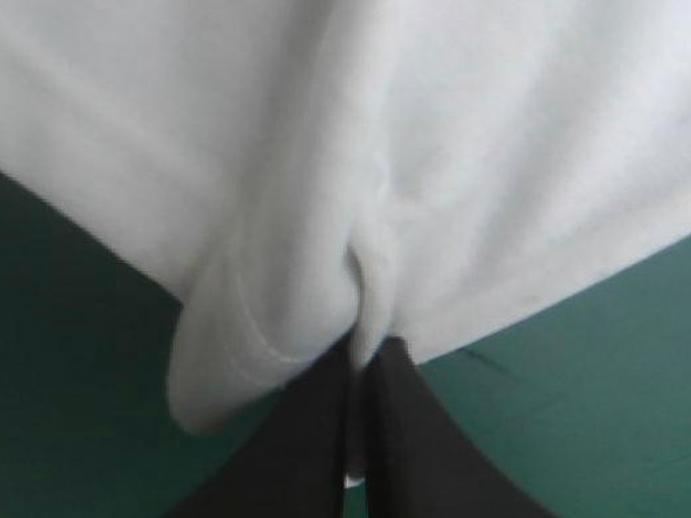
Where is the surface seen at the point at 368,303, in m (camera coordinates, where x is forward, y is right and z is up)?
(0.105, 0.004, -0.007)

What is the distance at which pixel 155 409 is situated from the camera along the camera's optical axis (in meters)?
0.125

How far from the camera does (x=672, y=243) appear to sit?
0.343 feet

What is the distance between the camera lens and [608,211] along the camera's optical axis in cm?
10.1

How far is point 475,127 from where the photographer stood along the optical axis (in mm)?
95

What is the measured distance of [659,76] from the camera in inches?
3.61

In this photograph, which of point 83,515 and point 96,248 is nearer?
point 96,248

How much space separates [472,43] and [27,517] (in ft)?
0.417

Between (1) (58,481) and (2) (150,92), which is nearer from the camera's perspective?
(2) (150,92)

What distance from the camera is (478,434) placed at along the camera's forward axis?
12.7 centimetres

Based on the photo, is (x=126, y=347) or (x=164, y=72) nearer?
(x=164, y=72)

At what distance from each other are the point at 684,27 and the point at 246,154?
0.064 metres

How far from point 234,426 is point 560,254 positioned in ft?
0.219

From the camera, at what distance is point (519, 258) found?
10.4cm

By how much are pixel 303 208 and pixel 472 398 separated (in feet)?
0.170

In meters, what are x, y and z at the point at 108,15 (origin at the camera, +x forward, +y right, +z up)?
(0.089, -0.032, 0.033)

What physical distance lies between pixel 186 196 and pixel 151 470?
6.1 cm

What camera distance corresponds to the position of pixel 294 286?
10.0cm

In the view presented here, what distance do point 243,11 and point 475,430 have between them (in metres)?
0.085

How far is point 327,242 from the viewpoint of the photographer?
0.098 metres

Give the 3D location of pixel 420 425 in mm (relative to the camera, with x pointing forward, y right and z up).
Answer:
(90, 10, -22)
